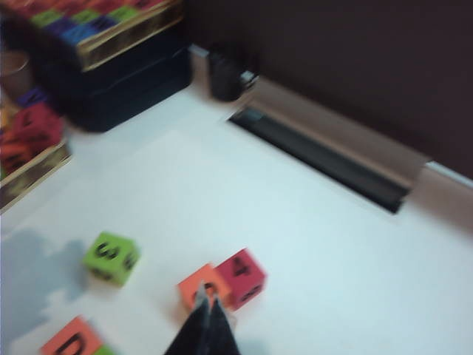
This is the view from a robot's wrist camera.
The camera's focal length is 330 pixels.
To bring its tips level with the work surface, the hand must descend 383 mm.
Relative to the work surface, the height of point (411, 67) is 182 mm.
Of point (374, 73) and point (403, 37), point (374, 73) is lower.
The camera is 481 mm above the work surface.
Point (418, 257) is 0 mm above the work surface.
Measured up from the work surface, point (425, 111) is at 117 mm.
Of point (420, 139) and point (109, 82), point (420, 139) is lower.
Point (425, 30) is 242 mm above the work surface.
